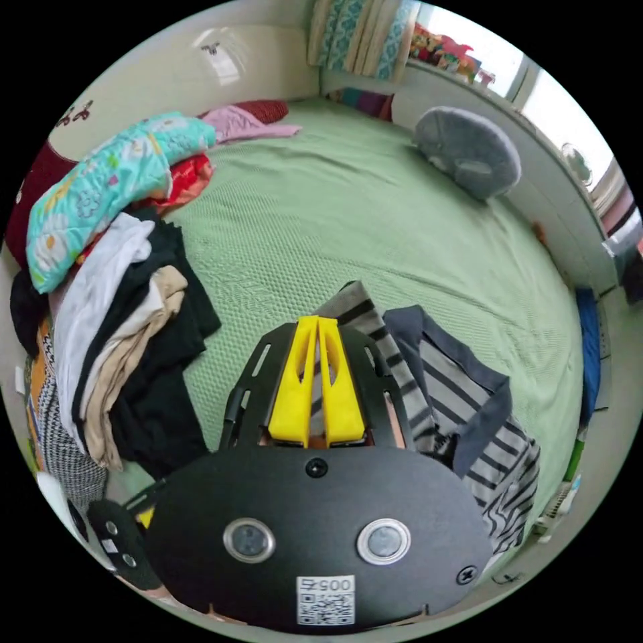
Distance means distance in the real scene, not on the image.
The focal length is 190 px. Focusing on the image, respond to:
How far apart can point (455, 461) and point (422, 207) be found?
47.0 centimetres

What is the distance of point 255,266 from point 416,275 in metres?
0.236

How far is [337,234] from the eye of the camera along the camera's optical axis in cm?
26.7

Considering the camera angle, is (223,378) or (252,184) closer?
(223,378)

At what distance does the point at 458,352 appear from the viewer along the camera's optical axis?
0.219 metres

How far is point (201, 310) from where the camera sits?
0.195 m

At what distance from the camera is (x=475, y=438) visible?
0.181 meters

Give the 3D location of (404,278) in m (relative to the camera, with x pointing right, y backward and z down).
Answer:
(0.119, -0.255, -0.068)

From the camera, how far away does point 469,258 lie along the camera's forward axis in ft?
1.007

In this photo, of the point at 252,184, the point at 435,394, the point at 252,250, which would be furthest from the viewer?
the point at 252,184

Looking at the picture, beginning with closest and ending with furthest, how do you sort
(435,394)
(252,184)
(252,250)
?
(435,394), (252,250), (252,184)

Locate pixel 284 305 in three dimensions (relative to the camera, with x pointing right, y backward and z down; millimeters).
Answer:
(-47, -223, -23)

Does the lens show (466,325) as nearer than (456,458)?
No

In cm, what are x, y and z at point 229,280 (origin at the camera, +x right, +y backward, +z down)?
(-12.5, -22.5, -5.9)

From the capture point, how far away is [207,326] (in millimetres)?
190

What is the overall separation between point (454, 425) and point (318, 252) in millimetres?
306

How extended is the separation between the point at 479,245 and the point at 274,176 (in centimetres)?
50.1

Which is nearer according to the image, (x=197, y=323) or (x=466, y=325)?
(x=197, y=323)

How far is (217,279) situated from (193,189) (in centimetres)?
28.7

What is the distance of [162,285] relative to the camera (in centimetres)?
16.6

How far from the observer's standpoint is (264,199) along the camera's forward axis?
11.28 inches

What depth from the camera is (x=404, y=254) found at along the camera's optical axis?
0.887ft

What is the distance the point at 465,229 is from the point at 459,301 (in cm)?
24.9
